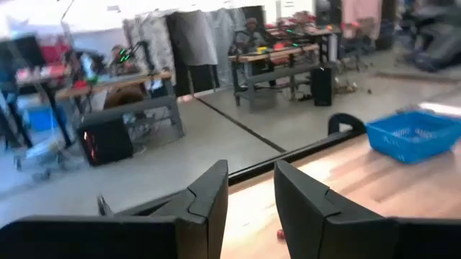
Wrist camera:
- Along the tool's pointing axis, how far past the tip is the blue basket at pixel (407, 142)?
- Approx. 30.0 cm.
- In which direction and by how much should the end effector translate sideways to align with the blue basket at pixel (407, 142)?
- Probably 31.4 cm to the right.
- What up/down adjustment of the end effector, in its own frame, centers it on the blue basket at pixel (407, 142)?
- The gripper should go 11.1 cm down.
